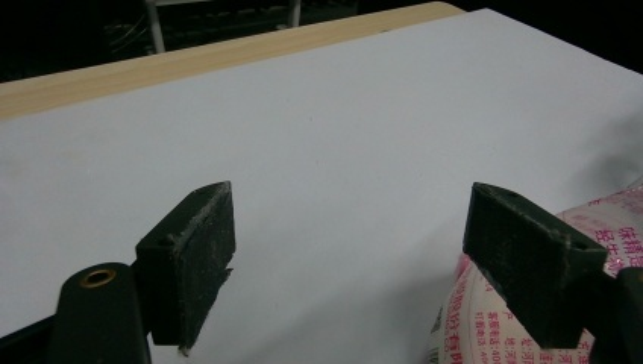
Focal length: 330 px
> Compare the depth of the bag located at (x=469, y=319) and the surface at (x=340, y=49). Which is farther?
the surface at (x=340, y=49)
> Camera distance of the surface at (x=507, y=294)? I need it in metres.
about 0.081 metres
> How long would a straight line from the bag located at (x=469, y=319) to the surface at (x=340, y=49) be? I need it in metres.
about 0.365 metres
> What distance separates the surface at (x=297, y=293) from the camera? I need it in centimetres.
about 19.8 centimetres
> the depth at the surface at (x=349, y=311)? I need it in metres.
about 0.194 metres
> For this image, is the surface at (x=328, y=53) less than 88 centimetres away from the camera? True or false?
true
